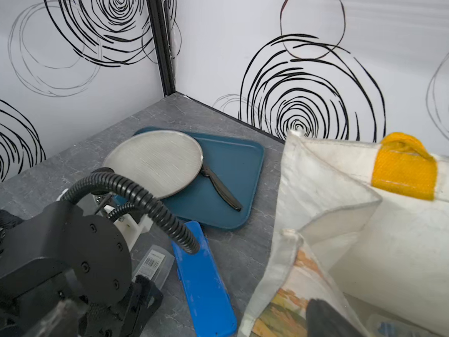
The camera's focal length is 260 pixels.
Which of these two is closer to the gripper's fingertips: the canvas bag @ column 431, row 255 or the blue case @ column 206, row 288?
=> canvas bag
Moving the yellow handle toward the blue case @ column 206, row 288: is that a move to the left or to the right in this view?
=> left
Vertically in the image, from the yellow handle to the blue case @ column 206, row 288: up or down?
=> down
